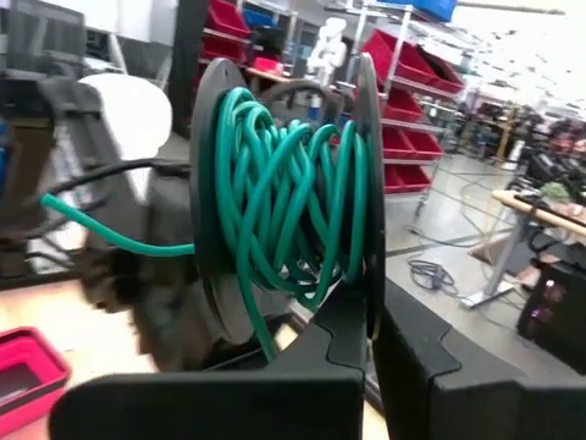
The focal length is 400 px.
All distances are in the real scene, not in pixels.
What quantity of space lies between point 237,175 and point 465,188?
5.307 meters

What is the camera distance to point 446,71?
3.310 m

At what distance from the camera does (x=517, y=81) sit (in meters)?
4.845

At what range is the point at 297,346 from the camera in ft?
0.215

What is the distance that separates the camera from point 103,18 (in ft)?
13.071

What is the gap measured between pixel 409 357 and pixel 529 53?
590.9 cm

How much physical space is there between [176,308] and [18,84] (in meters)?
0.305

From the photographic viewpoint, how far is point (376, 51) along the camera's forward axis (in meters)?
3.003

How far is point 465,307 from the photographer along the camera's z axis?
242.2 cm

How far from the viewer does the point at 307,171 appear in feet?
0.333

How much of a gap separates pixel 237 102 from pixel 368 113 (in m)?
0.036

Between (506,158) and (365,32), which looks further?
(506,158)

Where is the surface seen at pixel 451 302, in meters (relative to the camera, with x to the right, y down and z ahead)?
(1.013, 0.527, 2.436)

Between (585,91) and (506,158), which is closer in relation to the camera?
(585,91)

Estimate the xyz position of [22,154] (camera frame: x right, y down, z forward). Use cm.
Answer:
(-32.0, -7.8, 50.2)

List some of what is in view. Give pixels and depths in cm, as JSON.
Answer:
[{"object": "black spool", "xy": [208, 183], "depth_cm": 10.0}]

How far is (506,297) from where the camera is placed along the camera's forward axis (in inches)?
104.72

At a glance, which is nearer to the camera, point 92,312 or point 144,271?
point 144,271
